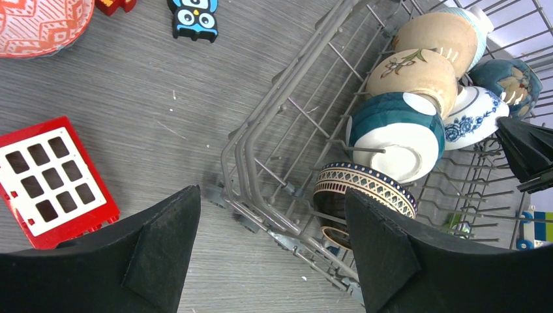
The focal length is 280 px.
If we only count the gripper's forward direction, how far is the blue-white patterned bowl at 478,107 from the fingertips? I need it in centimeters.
21.3 cm

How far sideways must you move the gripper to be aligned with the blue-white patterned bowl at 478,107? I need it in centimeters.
27.8 cm right

